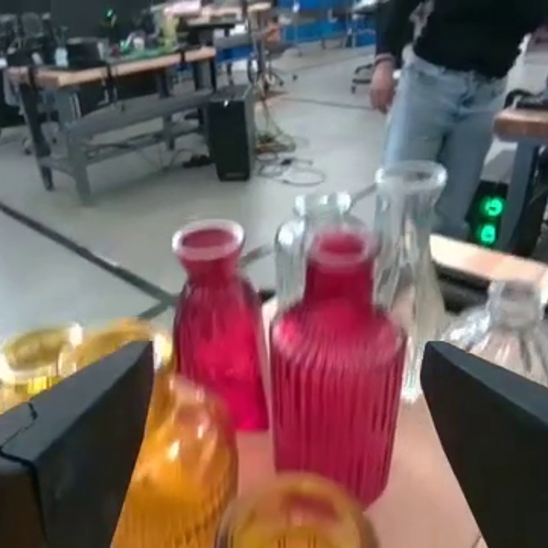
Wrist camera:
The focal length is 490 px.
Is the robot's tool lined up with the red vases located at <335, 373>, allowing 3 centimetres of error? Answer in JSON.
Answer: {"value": false}
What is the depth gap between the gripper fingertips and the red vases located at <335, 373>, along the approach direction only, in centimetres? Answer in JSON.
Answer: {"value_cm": 7.0}
